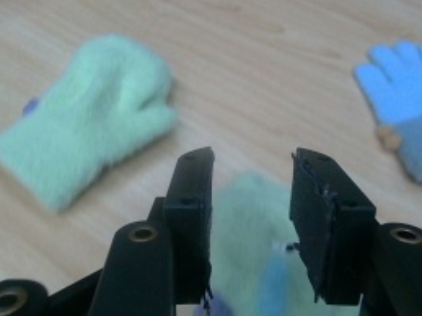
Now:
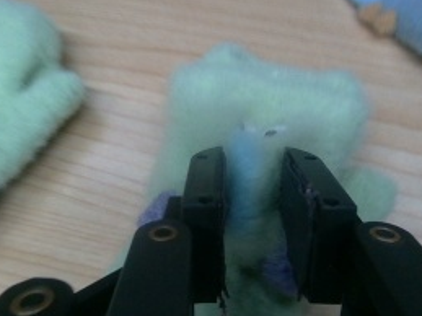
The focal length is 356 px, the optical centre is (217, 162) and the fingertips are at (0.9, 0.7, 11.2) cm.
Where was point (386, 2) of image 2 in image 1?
[398, 127]
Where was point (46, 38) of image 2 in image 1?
[164, 82]
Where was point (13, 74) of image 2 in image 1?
[138, 98]
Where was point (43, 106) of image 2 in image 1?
[149, 124]
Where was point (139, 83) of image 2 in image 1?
[210, 127]
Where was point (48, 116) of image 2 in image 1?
[150, 131]
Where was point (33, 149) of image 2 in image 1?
[134, 148]
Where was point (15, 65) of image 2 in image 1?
[141, 93]
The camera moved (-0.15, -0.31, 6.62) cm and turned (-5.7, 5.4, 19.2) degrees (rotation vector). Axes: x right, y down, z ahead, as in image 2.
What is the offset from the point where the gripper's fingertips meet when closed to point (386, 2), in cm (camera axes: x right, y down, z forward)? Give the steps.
Same point in image 1: (398, 127)
Lens distortion: small
Corrected for the turn = (398, 127) rotated by (5.7, -5.4, -19.2) degrees = (335, 42)
Disparity in x = 335 - 386 = -51 px
Pixels from centre = 335 - 217 = 118 px
Depth = (focal length × move right - pixels from centre × move ahead) / disparity = (356 × (-0.15) - 118 × 6.62) / (-51) = (-53.4 - 781.16) / (-51) = -834.56 / (-51) = 16.4 cm
Right of the camera ≈ 7.9 cm
Down from the camera ≈ -7.5 cm
Offset = (right, down, depth) - fingertips = (7.9, -7.5, 16.4) - (0.9, 0.7, 11.2) = (7.0, -8.2, 5.2) cm
Between the fingers? no
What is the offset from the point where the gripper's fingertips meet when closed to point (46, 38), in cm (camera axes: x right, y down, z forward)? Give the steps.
Same point in image 1: (164, 82)
Lens distortion: small
Corrected for the turn = (164, 82) rotated by (5.7, -5.4, -19.2) degrees = (97, 71)
Disparity in x = 97 - 46 = 51 px
Pixels from centre = 97 - 217 = -120 px
Depth = (focal length × move right - pixels from centre × move ahead) / disparity = (356 × (-0.15) - (-120) × 6.62) / 51 = (-53.4 - (-794.4)) / 51 = 741 / 51 = 14.5 cm
Right of the camera = (x - centre x) × depth / focal length = (46 - 217) × 14.5 / 356 = -7.0 cm
Down from the camera = (y - centre y) × depth / focal length = (38 - 162) × 14.5 / 356 = -5.1 cm
Offset = (right, down, depth) - fingertips = (-7.0, -5.1, 14.5) - (0.9, 0.7, 11.2) = (-7.9, -5.8, 3.3) cm
Between the fingers? no
